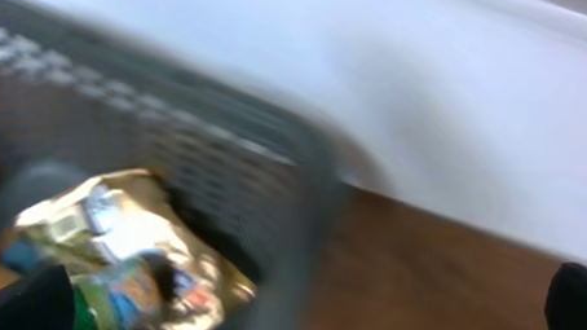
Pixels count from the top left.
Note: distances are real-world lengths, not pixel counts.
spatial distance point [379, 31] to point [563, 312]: 39.2 centimetres
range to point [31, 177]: 56.5 centimetres
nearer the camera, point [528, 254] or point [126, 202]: Point [126, 202]
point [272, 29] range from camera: 47.9 centimetres
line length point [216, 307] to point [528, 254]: 49.2 centimetres
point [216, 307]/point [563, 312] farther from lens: Point [216, 307]
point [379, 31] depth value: 43.9 centimetres
